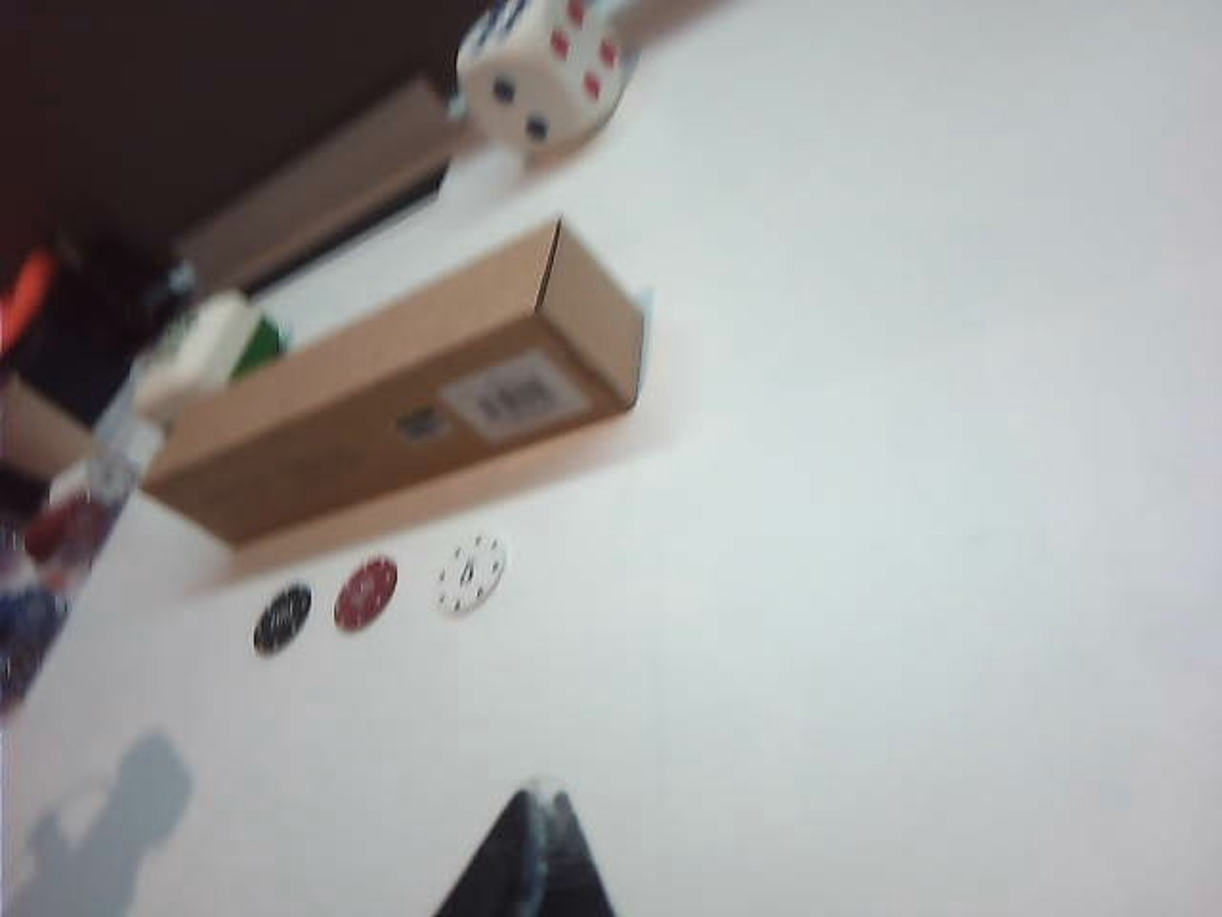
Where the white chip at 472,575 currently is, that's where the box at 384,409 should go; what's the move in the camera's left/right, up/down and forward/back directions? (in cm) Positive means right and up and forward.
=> (+4.6, -7.3, -2.9)
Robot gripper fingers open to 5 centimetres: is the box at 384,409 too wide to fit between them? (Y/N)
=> Y
